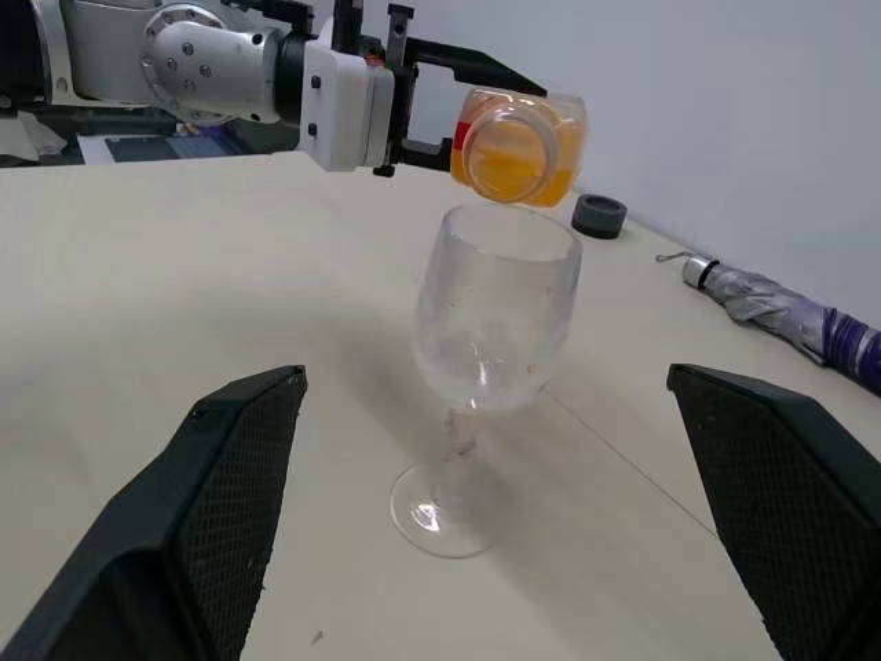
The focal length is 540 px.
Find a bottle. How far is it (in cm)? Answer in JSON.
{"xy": [518, 143], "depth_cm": 24.6}
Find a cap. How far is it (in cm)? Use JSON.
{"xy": [598, 216], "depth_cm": 67.4}
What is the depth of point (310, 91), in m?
0.257
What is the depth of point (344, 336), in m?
0.440
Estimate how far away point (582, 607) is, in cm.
27.7
